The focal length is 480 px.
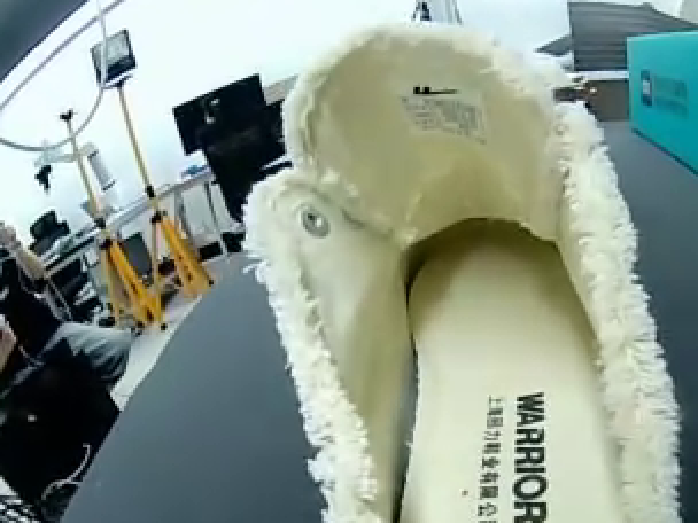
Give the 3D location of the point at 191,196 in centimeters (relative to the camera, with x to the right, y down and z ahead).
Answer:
(-124.9, -56.7, 365.3)

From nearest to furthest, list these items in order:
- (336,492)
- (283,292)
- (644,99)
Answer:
(336,492), (283,292), (644,99)

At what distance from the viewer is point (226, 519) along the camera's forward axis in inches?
6.44

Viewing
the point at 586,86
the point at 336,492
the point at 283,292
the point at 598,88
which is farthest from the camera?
the point at 598,88

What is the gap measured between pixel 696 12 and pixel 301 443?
3399 mm

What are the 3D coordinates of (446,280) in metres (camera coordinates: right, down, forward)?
(0.033, 0.007, 0.163)

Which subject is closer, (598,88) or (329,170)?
(329,170)

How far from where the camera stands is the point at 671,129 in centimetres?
43.3

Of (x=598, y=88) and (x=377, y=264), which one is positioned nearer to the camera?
(x=377, y=264)

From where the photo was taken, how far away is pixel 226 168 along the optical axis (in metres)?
2.844

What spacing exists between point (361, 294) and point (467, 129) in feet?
0.185

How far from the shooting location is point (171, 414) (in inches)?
9.98

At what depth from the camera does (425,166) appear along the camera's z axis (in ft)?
0.495

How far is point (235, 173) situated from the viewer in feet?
9.380

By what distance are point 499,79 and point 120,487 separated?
0.236 metres

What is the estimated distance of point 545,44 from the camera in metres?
2.636

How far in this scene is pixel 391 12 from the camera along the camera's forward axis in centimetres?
290.8

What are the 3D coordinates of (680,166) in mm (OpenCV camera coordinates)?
(321, -121, 409)

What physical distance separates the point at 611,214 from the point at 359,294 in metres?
0.071

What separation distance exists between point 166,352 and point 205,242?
3.684m

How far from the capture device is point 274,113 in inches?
114.71

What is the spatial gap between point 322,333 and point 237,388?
155 millimetres

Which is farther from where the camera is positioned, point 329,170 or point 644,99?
point 644,99
